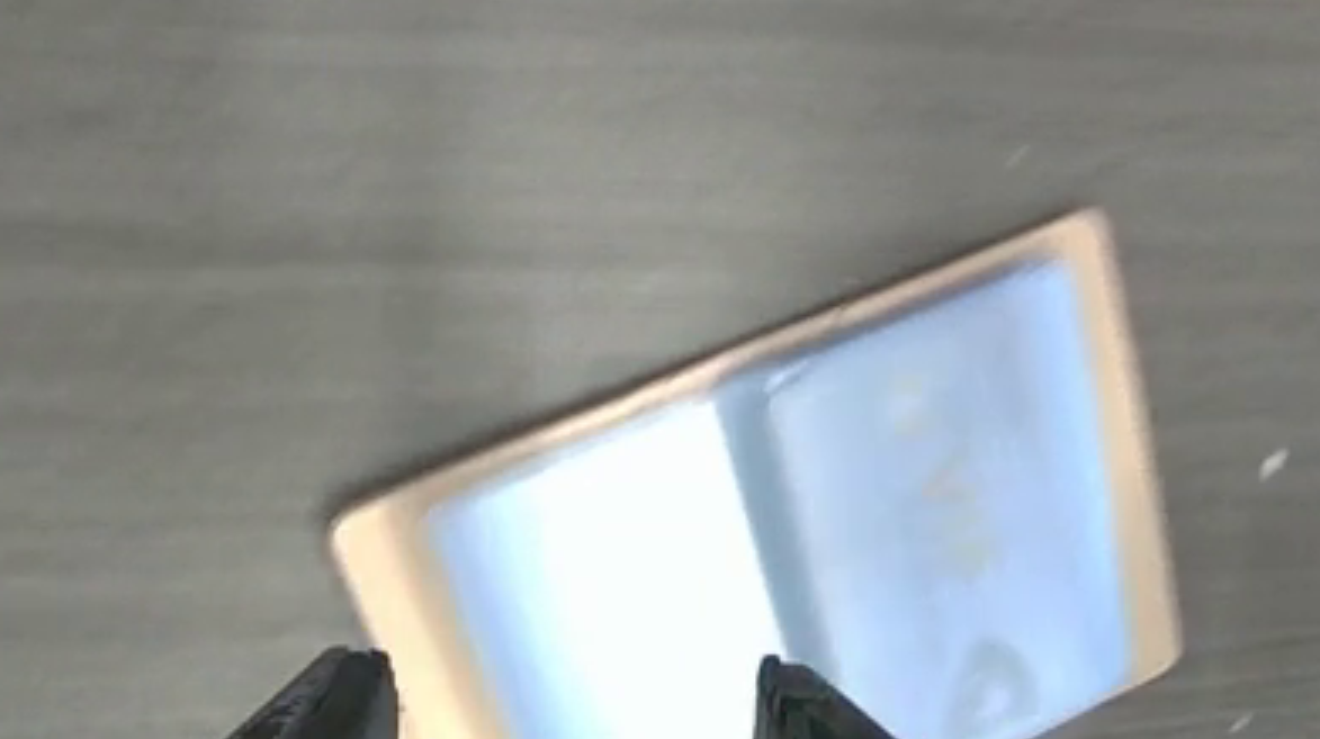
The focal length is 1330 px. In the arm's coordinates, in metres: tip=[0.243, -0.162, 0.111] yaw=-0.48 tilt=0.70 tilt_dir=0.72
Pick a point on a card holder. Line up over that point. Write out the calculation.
Card holder: at (801, 561)
Where the gripper would land: (427, 522)
Gap right in the image ≈ 0.070 m
Gap up in the image ≈ -0.012 m
Image right, in the arm's axes = (cos(yaw), sin(yaw)) = (cos(-0.48), sin(-0.48)) = (0.887, -0.462)
Image up, in the arm's axes = (-sin(yaw), cos(yaw)) = (0.462, 0.887)
Move = gap right × image right + gap up × image up = 0.070 × (0.887, -0.462) + (-0.012) × (0.462, 0.887) = (0.057, -0.043) m
Target = tip + move = (0.243, -0.162) + (0.057, -0.043) = (0.300, -0.205) m
Distance to move = √(0.057² + (-0.043)²) = 0.071 m
Lined up already (within 0.02 m)? 0.071 ≥ 0.02, so no
